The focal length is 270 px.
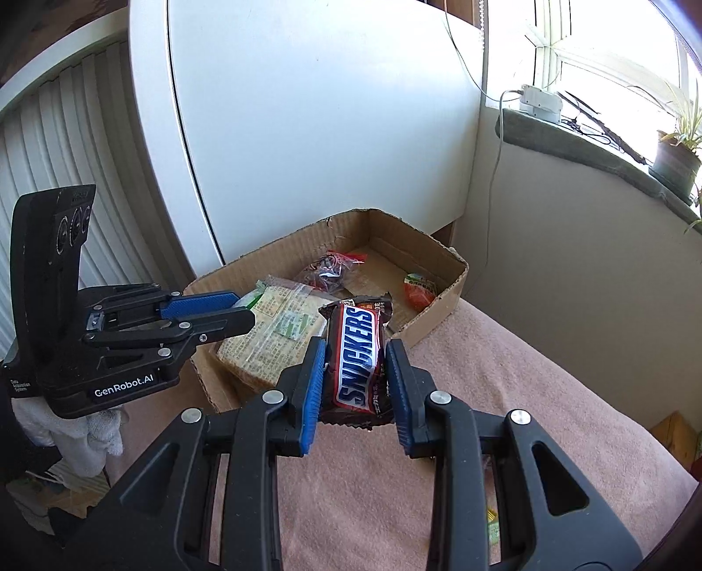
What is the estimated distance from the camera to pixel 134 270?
33.4cm

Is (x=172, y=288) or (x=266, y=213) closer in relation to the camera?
(x=266, y=213)

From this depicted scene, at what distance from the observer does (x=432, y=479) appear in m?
0.160

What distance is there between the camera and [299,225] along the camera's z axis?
36.7 cm

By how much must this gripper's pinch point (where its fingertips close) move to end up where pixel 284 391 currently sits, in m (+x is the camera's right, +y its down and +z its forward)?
(-0.024, 0.002, -0.046)

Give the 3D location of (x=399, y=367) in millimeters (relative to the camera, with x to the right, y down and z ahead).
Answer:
(17, 32, 91)

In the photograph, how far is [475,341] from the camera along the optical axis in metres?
0.253

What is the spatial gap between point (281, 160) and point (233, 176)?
0.063 m

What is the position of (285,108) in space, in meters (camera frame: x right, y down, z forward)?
(-0.078, -0.195, 0.260)

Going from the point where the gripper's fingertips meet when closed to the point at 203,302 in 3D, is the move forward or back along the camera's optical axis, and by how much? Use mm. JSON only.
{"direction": "forward", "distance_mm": 37}

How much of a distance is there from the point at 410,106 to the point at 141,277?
53.0cm

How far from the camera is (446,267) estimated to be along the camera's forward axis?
0.905 feet

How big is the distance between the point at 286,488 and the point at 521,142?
70.1cm

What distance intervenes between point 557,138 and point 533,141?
0.060 meters

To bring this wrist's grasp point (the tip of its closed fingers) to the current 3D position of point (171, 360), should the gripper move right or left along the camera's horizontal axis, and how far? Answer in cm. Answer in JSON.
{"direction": "left", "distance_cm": 8.6}

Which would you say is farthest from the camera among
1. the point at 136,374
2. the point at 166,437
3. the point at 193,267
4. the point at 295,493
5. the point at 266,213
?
the point at 266,213

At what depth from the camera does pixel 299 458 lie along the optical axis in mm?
177

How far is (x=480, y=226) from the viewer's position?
0.661m

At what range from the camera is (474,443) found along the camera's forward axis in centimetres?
5.3

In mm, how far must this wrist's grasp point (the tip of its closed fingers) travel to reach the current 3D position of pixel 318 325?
110

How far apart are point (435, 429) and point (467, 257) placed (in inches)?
29.52

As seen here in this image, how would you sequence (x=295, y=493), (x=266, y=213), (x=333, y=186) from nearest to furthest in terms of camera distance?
(x=295, y=493), (x=266, y=213), (x=333, y=186)

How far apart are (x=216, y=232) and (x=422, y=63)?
16.33 inches

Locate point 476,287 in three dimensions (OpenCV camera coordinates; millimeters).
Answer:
(368, 28, 747)

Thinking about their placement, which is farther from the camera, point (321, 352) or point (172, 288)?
point (172, 288)

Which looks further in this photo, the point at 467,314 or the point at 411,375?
the point at 467,314

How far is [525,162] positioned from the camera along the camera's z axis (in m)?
0.478
